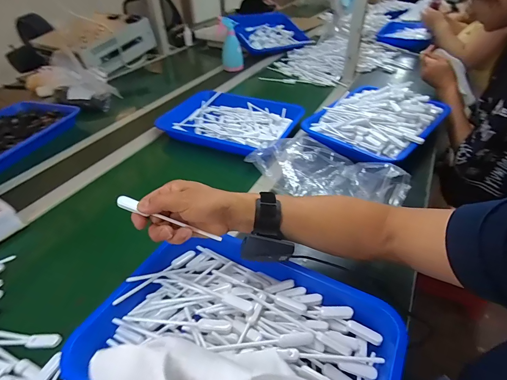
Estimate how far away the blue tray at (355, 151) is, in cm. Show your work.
Edges: (301, 127), (449, 108)
Physical size ≈ 39.6 cm
Apparent size = sqrt((449 - 301)^2 + (127 - 108)^2) = 149 px
Focal length ≈ 290 px
Depth = focal length * physical size / apparent size = 290 * 39.6 / 149 = 77.1 cm
